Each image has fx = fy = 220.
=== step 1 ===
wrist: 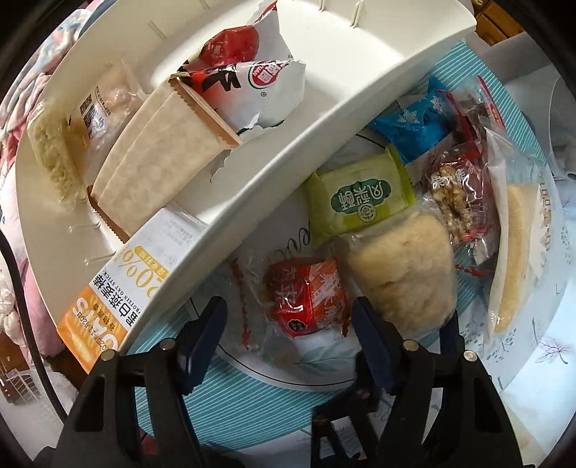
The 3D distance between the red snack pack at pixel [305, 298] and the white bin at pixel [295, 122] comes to 4.2 inches.
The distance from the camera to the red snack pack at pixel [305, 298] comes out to 4.4 inches.
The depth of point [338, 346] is 5.6 inches.
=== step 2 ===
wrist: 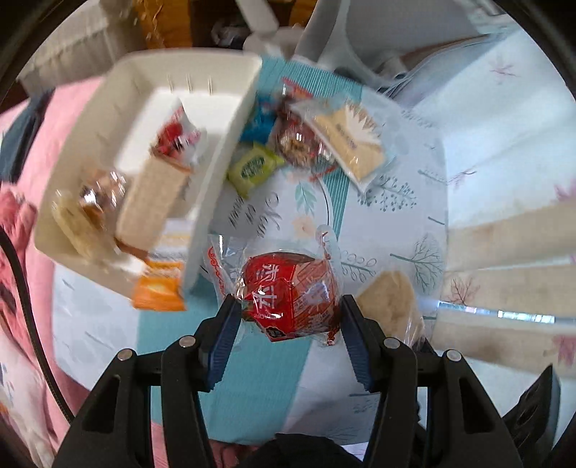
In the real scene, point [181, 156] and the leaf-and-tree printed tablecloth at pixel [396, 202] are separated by 12.2 inches, point to point.
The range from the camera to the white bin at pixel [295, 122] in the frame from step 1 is 5.0 inches.
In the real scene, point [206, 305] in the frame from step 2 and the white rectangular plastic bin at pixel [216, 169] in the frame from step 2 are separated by 6.4 inches, point to point.
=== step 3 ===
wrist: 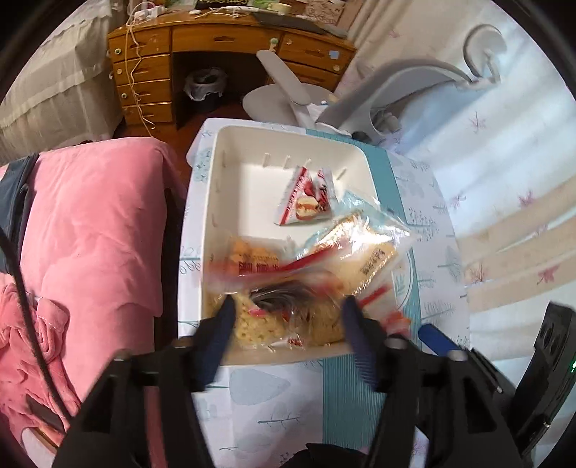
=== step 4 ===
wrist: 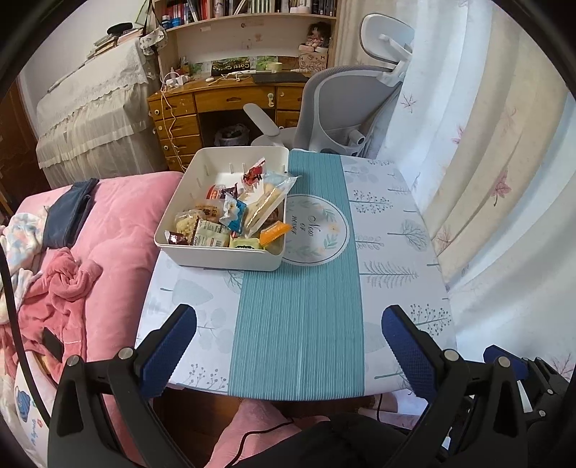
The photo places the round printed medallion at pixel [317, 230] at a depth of 19.3 inches.
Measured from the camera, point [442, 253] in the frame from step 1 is 3.9 inches away.
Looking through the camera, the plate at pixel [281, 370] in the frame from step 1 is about 5.8 inches away.
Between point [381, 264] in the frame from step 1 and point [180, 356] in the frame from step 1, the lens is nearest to point [180, 356] in the frame from step 1.
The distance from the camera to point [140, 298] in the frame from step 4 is 21.8 inches.
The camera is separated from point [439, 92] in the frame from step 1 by 3.9 inches.
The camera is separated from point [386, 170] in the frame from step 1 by 4.6 inches.
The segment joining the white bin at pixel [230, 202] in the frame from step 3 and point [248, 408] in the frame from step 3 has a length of 12.5 inches.
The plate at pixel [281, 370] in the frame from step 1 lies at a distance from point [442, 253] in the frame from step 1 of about 5.4 inches.
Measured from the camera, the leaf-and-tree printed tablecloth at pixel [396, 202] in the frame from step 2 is 12.4 inches away.
